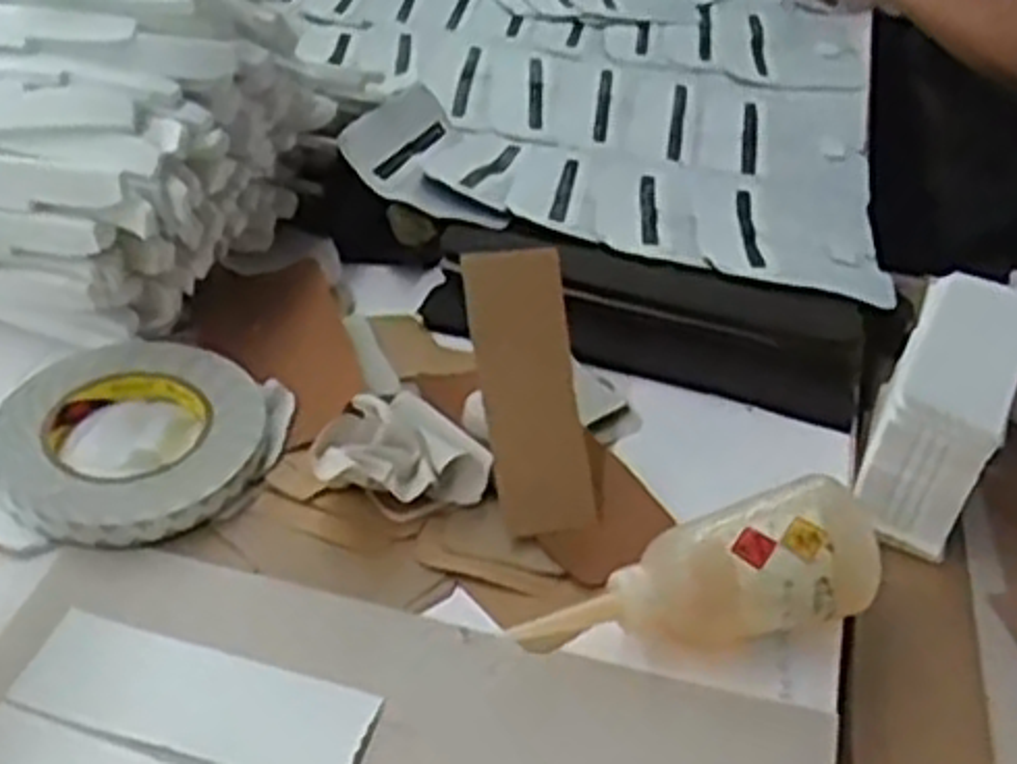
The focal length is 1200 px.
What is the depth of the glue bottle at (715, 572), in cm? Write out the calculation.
Edge pixels: (505, 631), (876, 534)
Physical size ≈ 17.5 cm
Apparent size = √((876 - 505)² + (631 - 534)²) = 383 px
Distance from the camera = focal length · physical size / apparent size = 1200 · 17.5 / 383 = 54.8 cm
